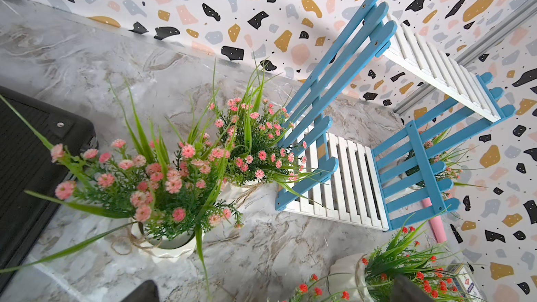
forward distance from the jaw tips along the gripper's axis to the black case at (x=2, y=164) - 14.3 cm
lens-to-pink plant at (x=66, y=187) distance - 14.7 cm
the pink plant at (x=66, y=187) up/down offset (gripper frame) - up 0.6 cm
the black case at (x=2, y=164) left/right of gripper - left
